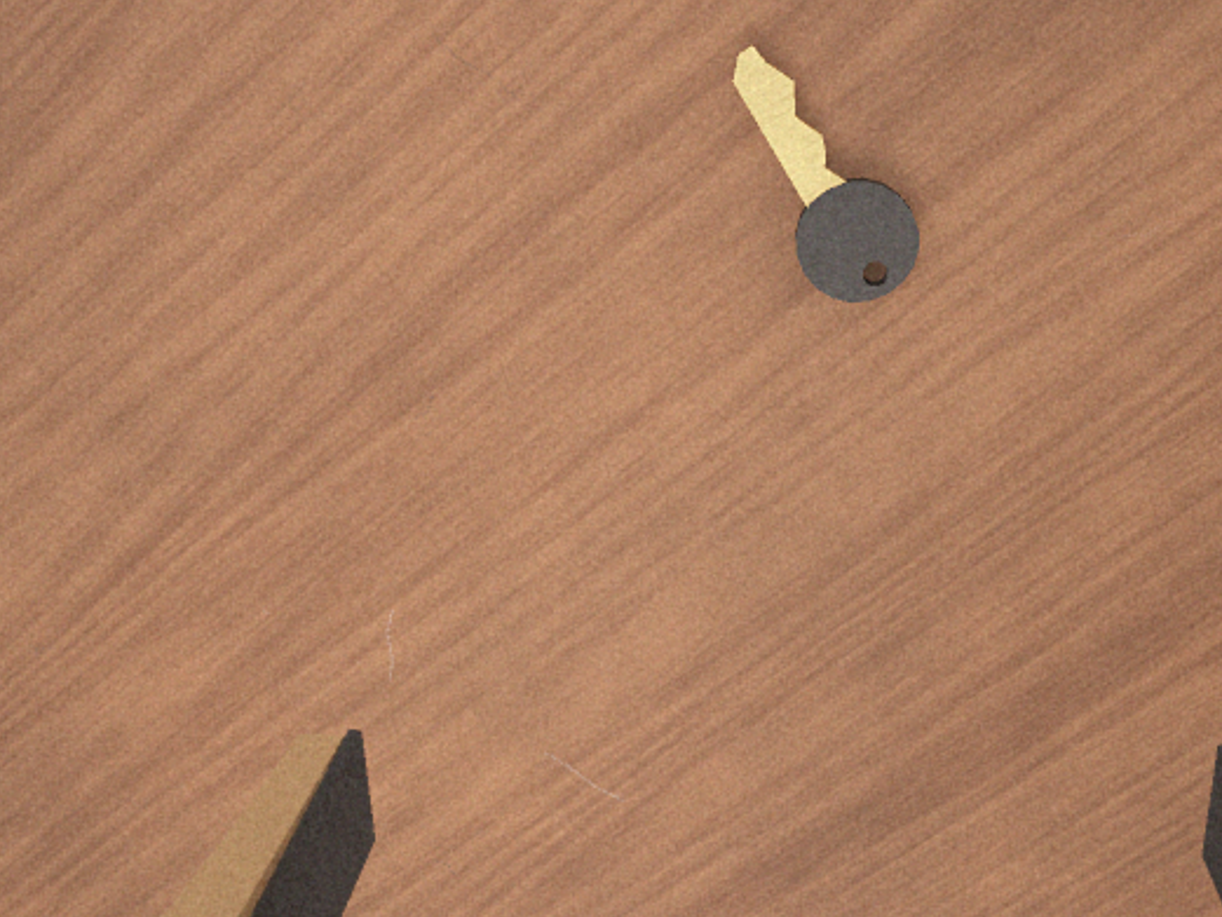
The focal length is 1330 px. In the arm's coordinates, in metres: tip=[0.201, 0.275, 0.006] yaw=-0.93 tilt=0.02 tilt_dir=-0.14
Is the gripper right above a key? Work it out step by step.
Key: at (833, 202)
Going straight down, the gripper lands at: (779, 396)
Offset right in the image ≈ 0.008 m
Offset up in the image ≈ 0.033 m
Image right, in the arm's axes = (cos(yaw), sin(yaw)) = (cos(-0.93), sin(-0.93)) = (0.598, -0.802)
Image up, in the arm's axes = (-sin(yaw), cos(yaw)) = (0.802, 0.598)
Move = offset right × image right + offset up × image up = 0.008 × (0.598, -0.802) + 0.033 × (0.802, 0.598) = (0.031, 0.013) m
Goal = tip + move = (0.201, 0.275) + (0.031, 0.013) = (0.232, 0.288) m
Distance to move = √(0.031² + 0.013²) = 0.034 m
Lined up (within 0.02 m)? 0.034 ≥ 0.02, so no
